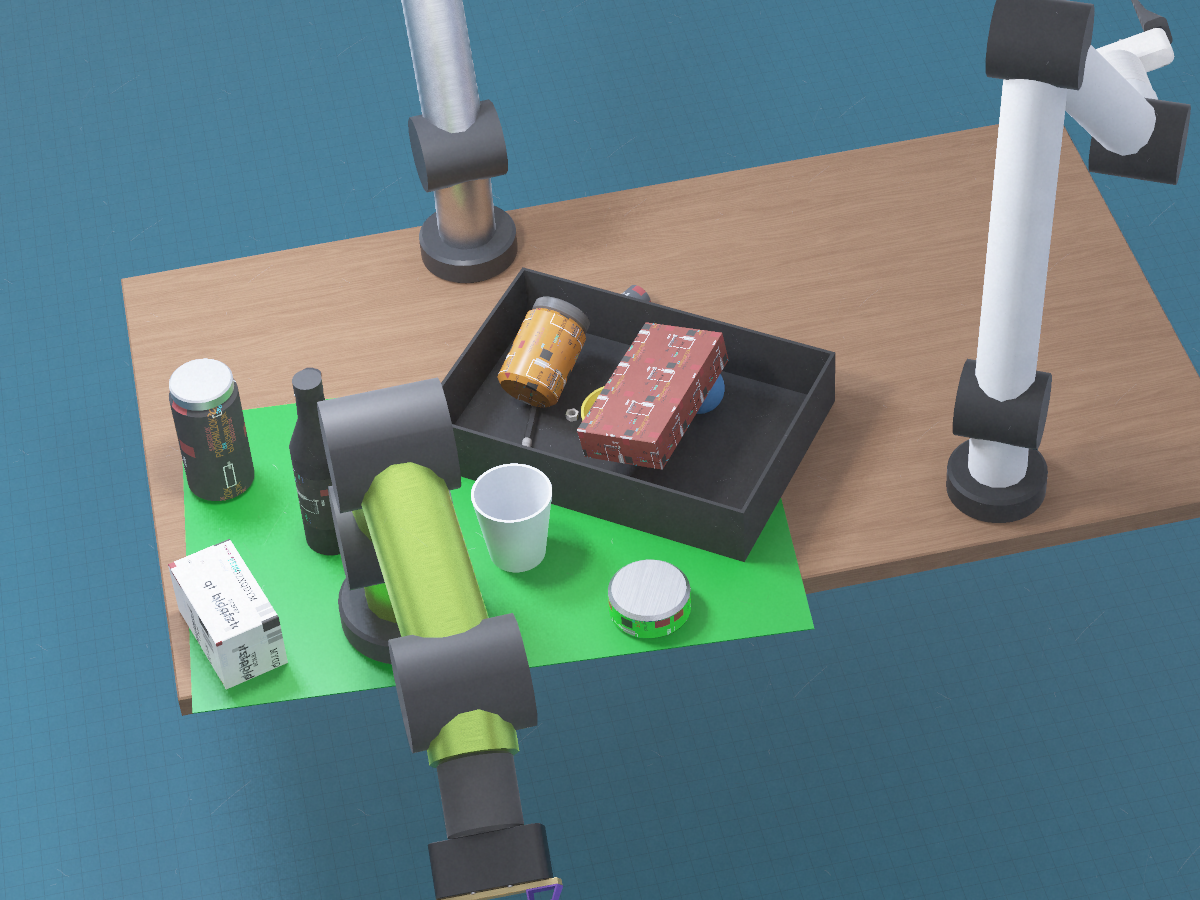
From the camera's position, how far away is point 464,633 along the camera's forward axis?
2.476m

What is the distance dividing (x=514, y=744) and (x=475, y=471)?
22.03 inches

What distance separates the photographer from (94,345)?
411.0 cm

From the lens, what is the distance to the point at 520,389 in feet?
9.863

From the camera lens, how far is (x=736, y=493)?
2.947 meters

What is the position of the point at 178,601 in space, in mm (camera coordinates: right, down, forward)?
(-438, 158, 2853)

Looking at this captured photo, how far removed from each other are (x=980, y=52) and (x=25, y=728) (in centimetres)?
193.9

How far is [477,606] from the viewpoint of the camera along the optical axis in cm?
250.3

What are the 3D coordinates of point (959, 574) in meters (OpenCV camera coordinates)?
(0.485, 0.168, 3.703)

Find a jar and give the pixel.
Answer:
[544,352]

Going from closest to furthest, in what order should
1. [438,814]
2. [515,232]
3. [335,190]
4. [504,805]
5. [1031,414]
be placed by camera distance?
[504,805]
[1031,414]
[515,232]
[438,814]
[335,190]

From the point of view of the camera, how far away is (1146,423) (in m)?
2.997

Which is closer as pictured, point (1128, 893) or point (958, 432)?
point (958, 432)

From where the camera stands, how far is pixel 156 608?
373.2 cm

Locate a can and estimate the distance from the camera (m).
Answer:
[649, 599], 2.804 m

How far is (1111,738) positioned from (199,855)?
3.816 feet

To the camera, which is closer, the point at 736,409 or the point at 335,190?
the point at 736,409

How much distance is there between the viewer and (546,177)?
4.334m
